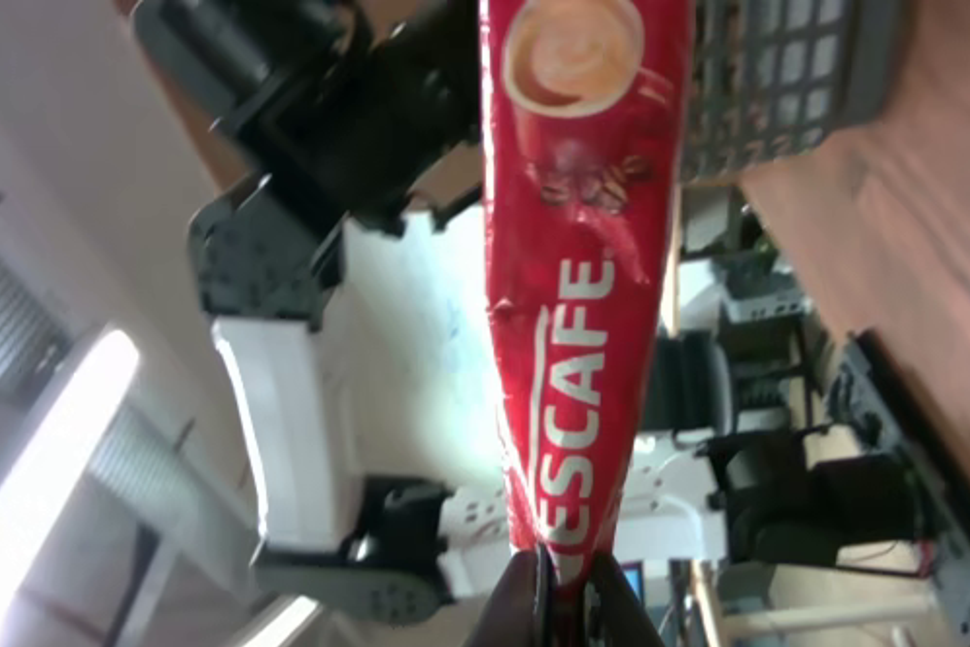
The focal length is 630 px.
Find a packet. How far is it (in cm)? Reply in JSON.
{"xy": [586, 59], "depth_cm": 6.7}
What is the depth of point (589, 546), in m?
0.08
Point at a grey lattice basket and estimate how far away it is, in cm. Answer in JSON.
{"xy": [794, 59], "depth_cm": 43.7}
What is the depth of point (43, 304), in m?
2.14
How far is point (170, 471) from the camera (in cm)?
266.1
